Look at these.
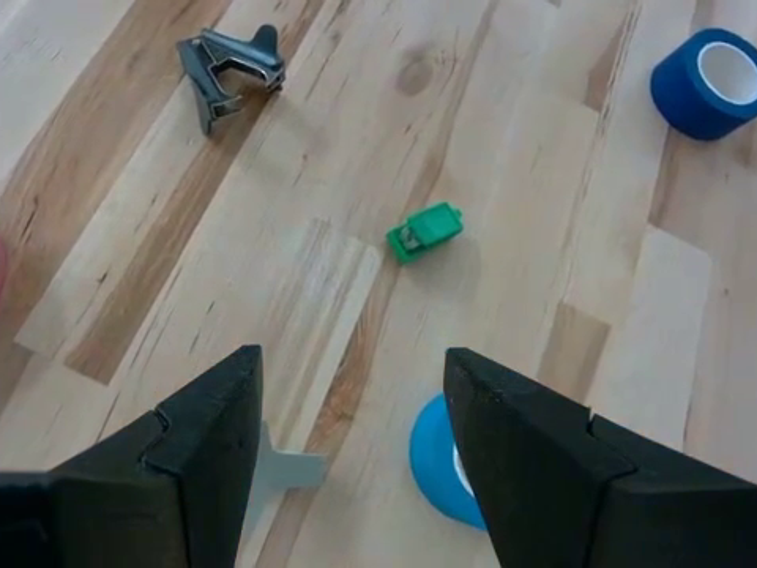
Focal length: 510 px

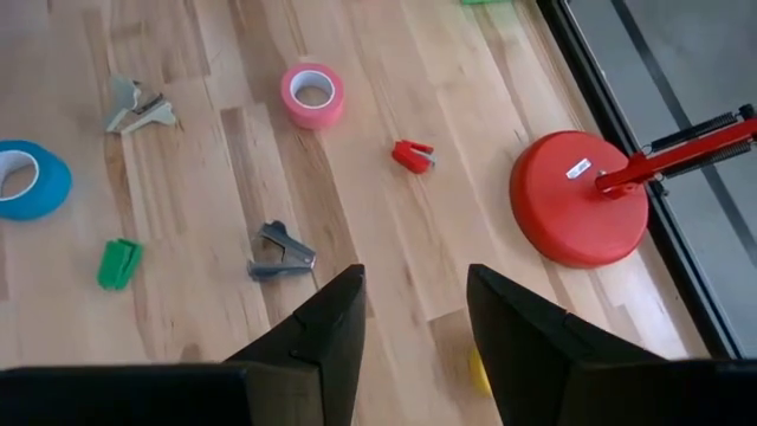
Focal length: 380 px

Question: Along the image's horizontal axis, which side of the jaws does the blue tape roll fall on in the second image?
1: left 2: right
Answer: 1

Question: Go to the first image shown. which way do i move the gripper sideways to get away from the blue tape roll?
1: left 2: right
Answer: 1

